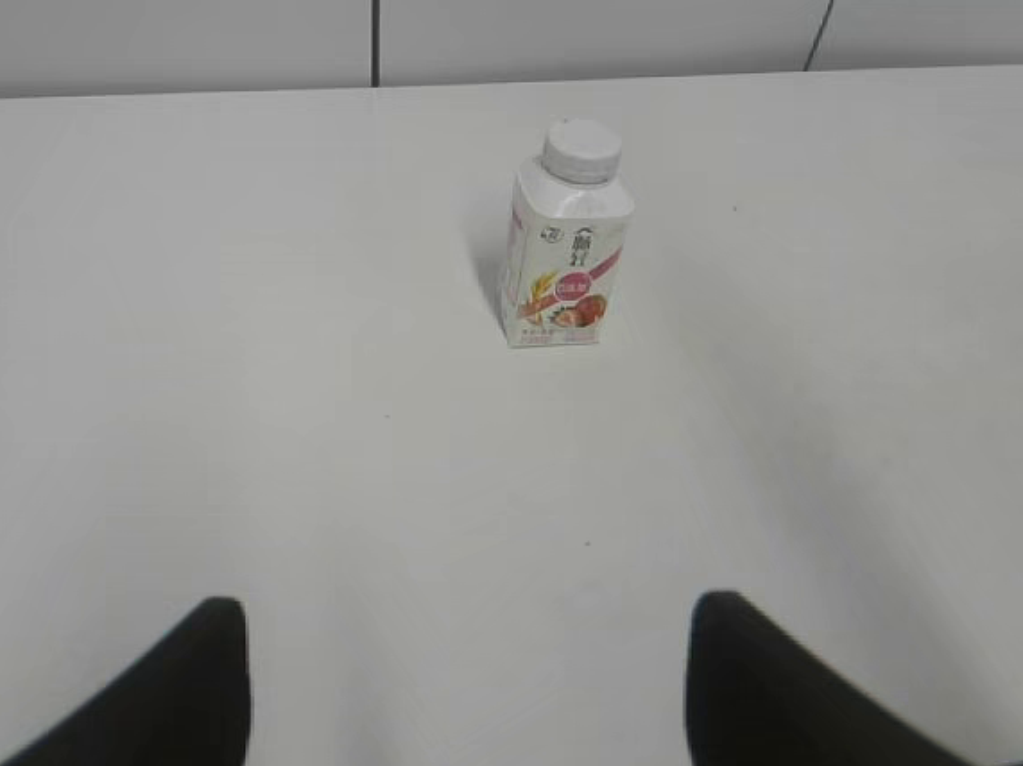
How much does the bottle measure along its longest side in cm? I'd put the bottle at 11.9 centimeters.
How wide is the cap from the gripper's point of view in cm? Looks like 3.5 centimeters.
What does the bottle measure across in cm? Something like 5.5 centimeters.
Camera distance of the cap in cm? 41.2 centimeters, roughly.
